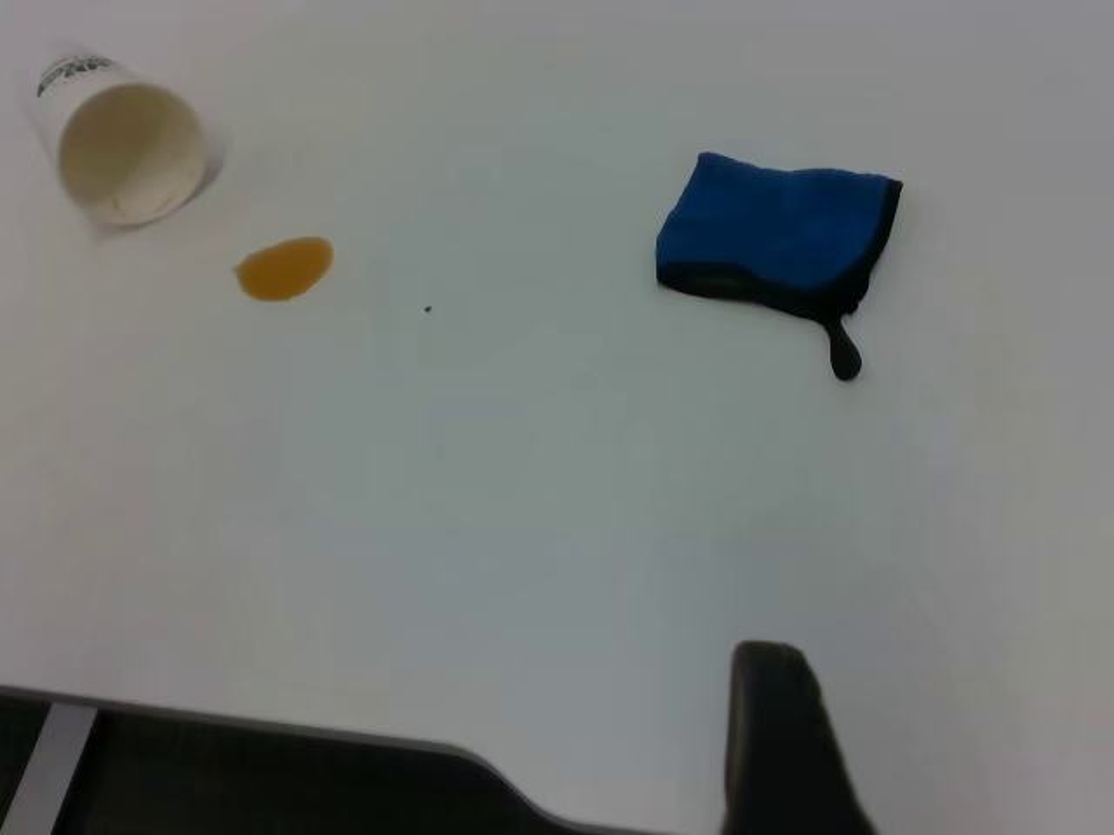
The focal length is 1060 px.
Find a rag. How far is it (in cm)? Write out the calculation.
Position in the image: (778, 233)
Edge pixels: (660, 231), (868, 279)
Apparent span = √((868 − 660)² + (279 − 231)²) = 213 px
Physical span ≈ 11.8 cm
Depth = focal length × physical span / apparent span = 1060 × 11.8 / 213 = 58.7 cm
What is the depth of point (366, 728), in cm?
47.9
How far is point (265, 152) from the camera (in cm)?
68.2
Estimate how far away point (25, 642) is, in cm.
51.5
